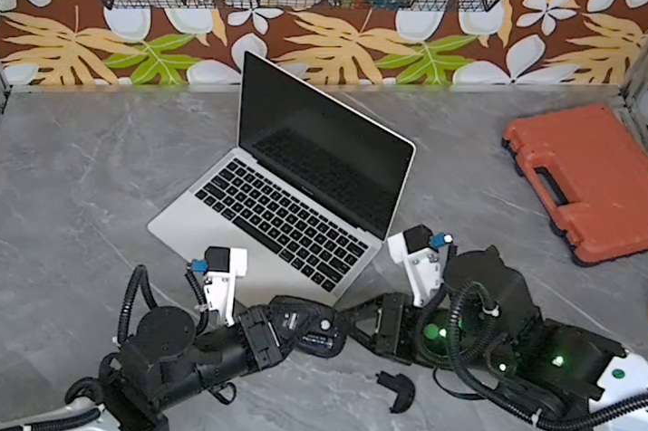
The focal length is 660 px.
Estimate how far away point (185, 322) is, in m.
0.65
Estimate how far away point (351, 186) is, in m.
1.09
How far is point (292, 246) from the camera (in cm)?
101.0
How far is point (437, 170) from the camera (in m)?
1.11
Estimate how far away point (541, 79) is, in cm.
124.9
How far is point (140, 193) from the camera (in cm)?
108.4
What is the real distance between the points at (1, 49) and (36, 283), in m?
0.46
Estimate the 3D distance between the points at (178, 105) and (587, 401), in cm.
84.7
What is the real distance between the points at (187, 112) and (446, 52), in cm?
48.2
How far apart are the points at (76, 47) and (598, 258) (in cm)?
93.2
